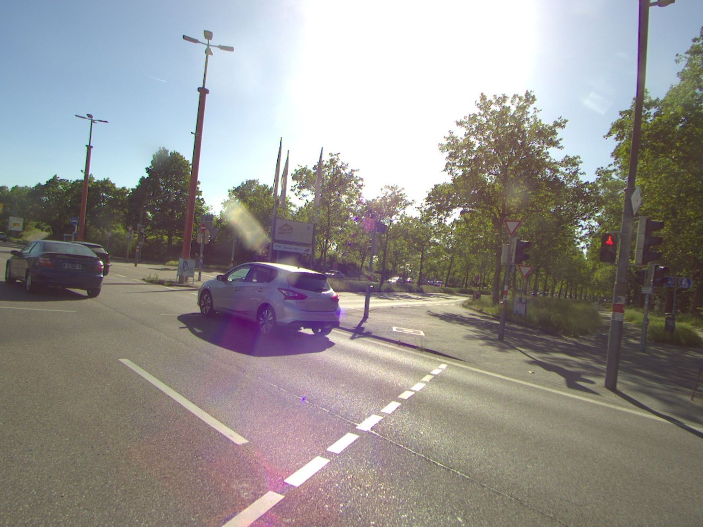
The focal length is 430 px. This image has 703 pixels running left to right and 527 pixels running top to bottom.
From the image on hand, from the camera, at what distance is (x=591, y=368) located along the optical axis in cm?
1036

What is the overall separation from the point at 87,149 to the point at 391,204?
30.4 m

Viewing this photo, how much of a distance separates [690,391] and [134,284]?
19348mm

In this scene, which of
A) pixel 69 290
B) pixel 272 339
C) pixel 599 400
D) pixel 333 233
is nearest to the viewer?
pixel 599 400

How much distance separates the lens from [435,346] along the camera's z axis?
1075 centimetres

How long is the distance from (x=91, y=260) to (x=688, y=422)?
13667mm

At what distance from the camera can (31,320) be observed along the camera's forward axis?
7485mm

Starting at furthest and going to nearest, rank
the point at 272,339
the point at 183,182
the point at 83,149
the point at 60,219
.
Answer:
the point at 60,219 > the point at 183,182 > the point at 83,149 > the point at 272,339

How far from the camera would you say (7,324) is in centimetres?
692

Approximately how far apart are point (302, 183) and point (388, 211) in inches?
644

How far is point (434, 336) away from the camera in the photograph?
13.0 m

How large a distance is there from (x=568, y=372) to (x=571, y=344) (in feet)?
25.5

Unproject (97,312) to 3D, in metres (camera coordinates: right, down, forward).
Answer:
(-5.61, 1.04, 9.37)

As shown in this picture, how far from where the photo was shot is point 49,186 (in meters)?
77.3

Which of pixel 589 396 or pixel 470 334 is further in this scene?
pixel 470 334

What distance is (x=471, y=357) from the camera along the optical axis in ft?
32.4

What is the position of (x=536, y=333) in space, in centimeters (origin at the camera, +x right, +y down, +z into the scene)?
(797, 293, 1889)

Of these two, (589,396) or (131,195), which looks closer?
(589,396)

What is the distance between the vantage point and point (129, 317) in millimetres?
9325

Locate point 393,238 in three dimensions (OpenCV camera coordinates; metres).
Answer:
(4.85, -2.86, 51.43)

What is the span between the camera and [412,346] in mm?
10341

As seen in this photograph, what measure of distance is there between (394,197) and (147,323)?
43926 mm

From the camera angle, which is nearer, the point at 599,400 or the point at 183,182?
the point at 599,400
